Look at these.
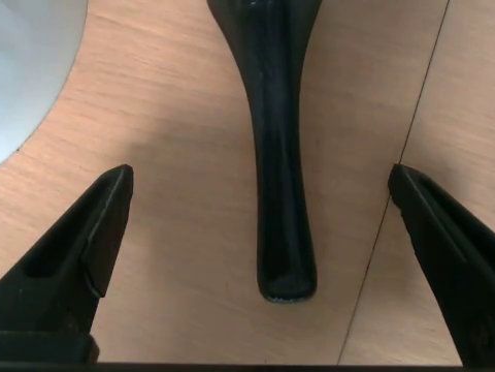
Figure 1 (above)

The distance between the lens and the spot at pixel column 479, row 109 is 14.3 centimetres.
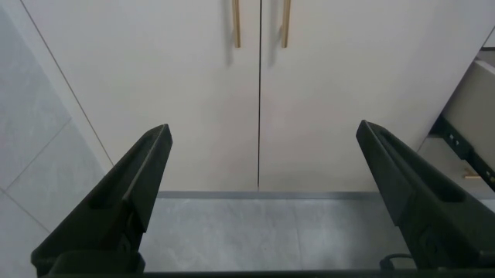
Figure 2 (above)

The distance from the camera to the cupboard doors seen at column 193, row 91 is 50.0 centimetres.
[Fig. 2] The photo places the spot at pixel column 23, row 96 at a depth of 42.8 centimetres.
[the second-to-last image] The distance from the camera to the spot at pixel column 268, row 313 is 13.4 centimetres.
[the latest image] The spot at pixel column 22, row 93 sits 42.7 centimetres from the camera.
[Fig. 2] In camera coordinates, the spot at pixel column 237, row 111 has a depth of 53.5 centimetres.
